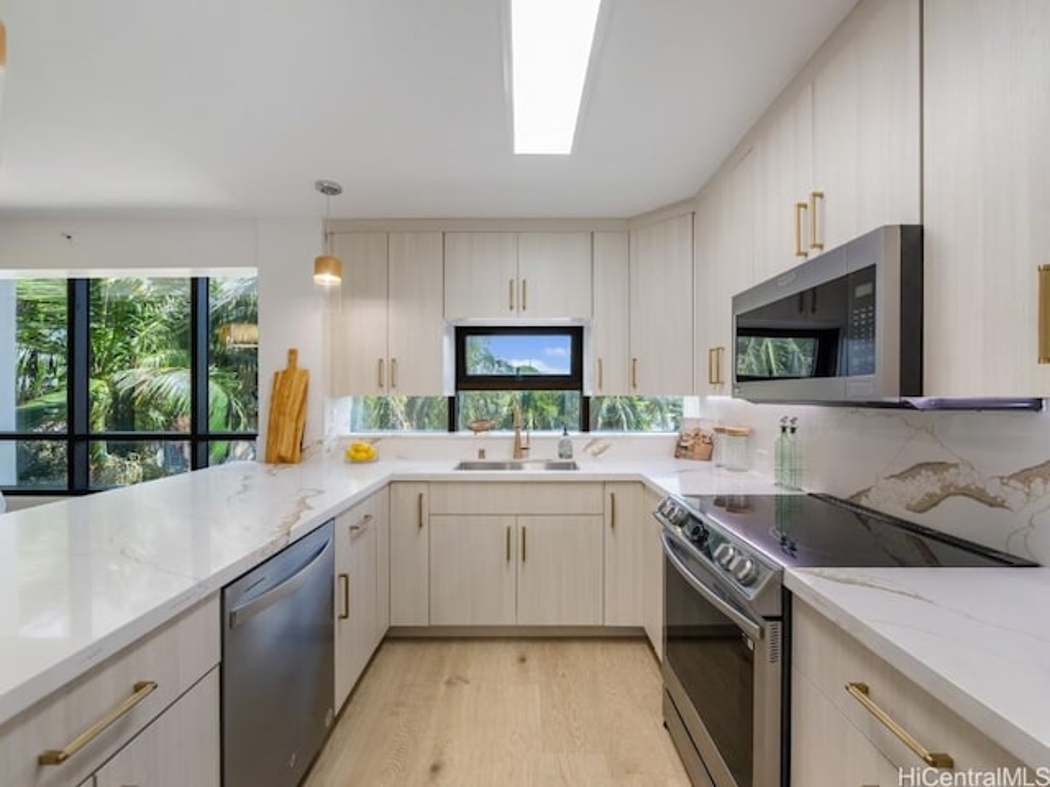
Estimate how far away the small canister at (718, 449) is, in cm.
262.9
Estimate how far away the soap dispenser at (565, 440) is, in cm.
291.4
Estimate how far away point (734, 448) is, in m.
2.447
